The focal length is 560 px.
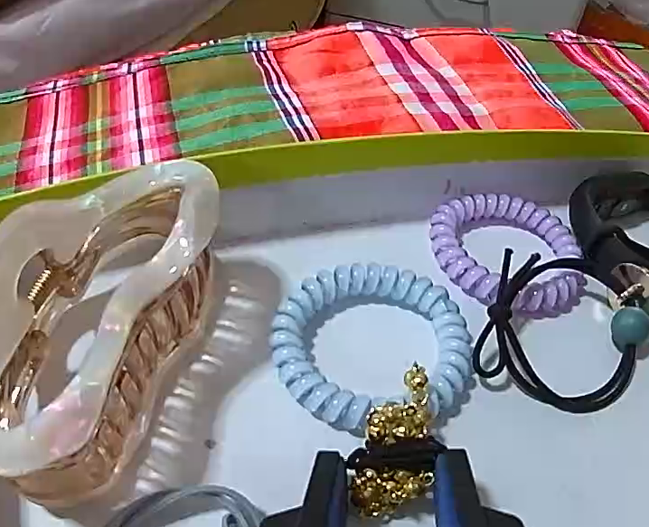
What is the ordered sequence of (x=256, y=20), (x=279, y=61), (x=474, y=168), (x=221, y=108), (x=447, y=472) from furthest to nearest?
1. (x=256, y=20)
2. (x=279, y=61)
3. (x=221, y=108)
4. (x=474, y=168)
5. (x=447, y=472)

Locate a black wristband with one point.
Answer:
(645,232)

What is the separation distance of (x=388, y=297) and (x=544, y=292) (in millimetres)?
49

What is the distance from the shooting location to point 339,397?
13.5 centimetres

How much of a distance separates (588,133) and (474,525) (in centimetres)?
15.6

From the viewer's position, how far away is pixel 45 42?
376 mm

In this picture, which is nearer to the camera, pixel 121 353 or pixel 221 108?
pixel 121 353

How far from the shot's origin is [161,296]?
0.397ft

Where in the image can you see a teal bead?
(631, 325)

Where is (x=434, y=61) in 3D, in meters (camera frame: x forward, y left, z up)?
(0.263, -0.053, 0.103)

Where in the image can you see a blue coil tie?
[374,341]

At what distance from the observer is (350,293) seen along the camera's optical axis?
0.16m

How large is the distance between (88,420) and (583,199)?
0.17 m

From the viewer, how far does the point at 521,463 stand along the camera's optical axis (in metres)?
0.13

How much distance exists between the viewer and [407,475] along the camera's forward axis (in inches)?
4.65

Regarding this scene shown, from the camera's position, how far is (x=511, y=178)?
188 millimetres

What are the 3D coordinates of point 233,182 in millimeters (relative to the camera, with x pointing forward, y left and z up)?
(162, 27, 24)

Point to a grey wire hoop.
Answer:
(162, 517)

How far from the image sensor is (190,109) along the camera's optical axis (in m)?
0.22

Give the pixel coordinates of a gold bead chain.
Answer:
(392, 445)

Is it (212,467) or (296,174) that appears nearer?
(212,467)

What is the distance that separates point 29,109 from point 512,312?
0.22 m

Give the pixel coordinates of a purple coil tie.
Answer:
(449, 236)
